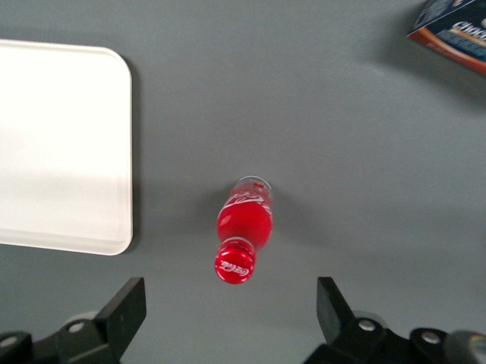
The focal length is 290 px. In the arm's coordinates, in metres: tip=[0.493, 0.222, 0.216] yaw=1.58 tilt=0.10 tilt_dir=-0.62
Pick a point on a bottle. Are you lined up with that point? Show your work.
Bottle: at (244, 225)
Going straight down, the gripper lands at: (238, 238)
Offset right in the image ~ 0.002 m
Offset up in the image ~ -0.002 m
Image right, in the arm's axes = (cos(yaw), sin(yaw)) = (cos(1.58), sin(1.58)) = (-0.009, 1.000)
Image up, in the arm's axes = (-sin(yaw), cos(yaw)) = (-1.000, -0.009)
Move = offset right * image right + offset up * image up = 0.002 * (-0.009, 1.000) + (-0.002) * (-1.000, -0.009) = (0.002, 0.002) m
Goal = tip + move = (0.493, 0.222) + (0.002, 0.002) = (0.495, 0.224) m
Length of the move = sqrt(0.002**2 + 0.002**2) = 0.003 m
Lined up (within 0.02 m)? 0.003 < 0.02, so yes
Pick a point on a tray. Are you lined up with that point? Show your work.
Tray: at (66, 94)
Going straight down, the gripper lands at: (238, 238)
Offset right in the image ~ -0.230 m
Offset up in the image ~ 0.122 m
Image right, in the arm's axes = (cos(yaw), sin(yaw)) = (cos(1.58), sin(1.58)) = (-0.009, 1.000)
Image up, in the arm's axes = (-sin(yaw), cos(yaw)) = (-1.000, -0.009)
Move = offset right * image right + offset up * image up = -0.230 * (-0.009, 1.000) + 0.122 * (-1.000, -0.009) = (-0.120, -0.231) m
Goal = tip + move = (0.493, 0.222) + (-0.120, -0.231) = (0.373, -0.009) m
Length of the move = sqrt((-0.120)**2 + (-0.231)**2) = 0.260 m
Lined up (within 0.02 m)? 0.260 >= 0.02, so no
